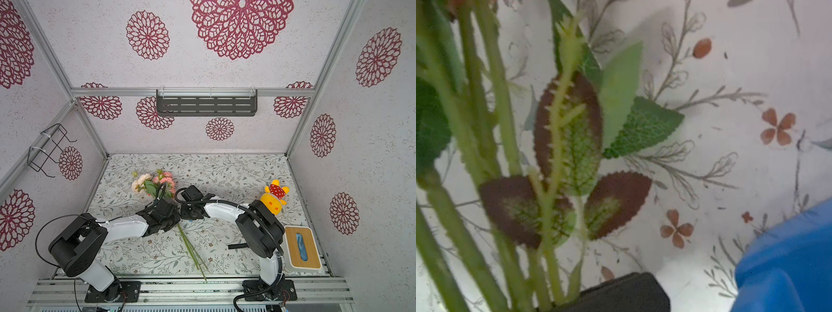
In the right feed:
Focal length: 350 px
Could you estimate how far the bouquet at (x=570, y=137) is from the camera in m? 0.114 m
Tell me the distance from the viewpoint to the spot at pixel (x=662, y=14). Use m. 0.137 m
Depth-wise, the spot at pixel (x=436, y=35) or the spot at pixel (x=530, y=72): which comes first? the spot at pixel (x=436, y=35)
The spot at pixel (x=695, y=311) closer than the spot at pixel (x=511, y=11)? yes
depth of the spot at pixel (x=528, y=214)
Use m. 0.111 m
From where this photo was taken, how far away is the spot at pixel (x=827, y=243) in m? 0.075 m
